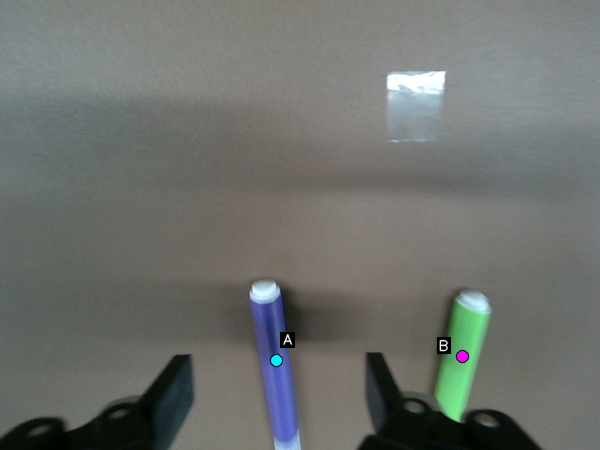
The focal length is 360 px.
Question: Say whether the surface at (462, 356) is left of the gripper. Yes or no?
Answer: No

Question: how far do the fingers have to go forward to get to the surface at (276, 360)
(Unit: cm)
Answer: 2.2

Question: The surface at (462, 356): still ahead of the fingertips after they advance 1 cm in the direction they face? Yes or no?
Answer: Yes

